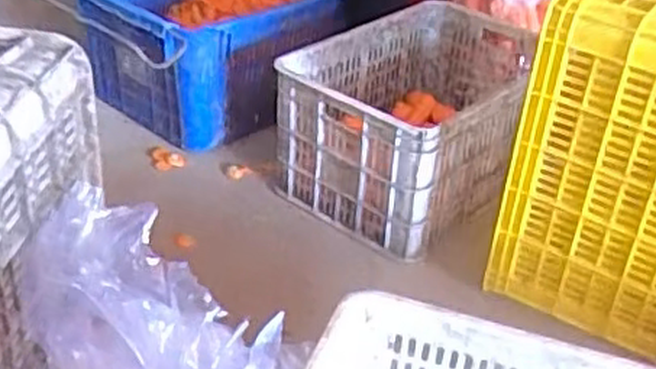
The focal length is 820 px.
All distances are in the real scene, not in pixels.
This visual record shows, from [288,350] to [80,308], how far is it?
0.817 feet

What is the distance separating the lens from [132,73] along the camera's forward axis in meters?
1.627

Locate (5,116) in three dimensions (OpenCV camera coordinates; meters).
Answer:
(-0.305, -0.065, 0.785)

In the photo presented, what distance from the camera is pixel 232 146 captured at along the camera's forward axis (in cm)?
167.4

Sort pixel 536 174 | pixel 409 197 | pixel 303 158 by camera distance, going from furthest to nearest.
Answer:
pixel 303 158 > pixel 409 197 > pixel 536 174

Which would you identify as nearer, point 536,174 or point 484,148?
point 536,174

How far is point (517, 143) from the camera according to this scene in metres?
1.218

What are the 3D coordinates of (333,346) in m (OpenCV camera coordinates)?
(0.007, 0.186, 0.950)

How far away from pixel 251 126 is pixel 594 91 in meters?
0.766

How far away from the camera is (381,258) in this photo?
4.691 feet

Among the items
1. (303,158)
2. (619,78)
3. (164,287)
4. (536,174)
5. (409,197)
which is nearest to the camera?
(164,287)

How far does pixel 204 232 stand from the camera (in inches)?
62.61

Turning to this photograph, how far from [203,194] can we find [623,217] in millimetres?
827

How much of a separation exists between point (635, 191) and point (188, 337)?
68.2 cm

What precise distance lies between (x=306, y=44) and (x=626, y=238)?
0.696 m

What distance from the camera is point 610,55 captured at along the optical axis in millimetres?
1098

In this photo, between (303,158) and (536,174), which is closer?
(536,174)

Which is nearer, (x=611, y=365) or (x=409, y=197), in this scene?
(x=611, y=365)

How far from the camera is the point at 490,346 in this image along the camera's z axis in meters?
0.899

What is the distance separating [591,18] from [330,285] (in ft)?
2.017

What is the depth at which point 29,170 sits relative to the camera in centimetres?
83.2

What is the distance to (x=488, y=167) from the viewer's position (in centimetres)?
151.4

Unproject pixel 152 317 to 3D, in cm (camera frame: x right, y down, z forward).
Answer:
(-17.4, 13.3, 83.2)
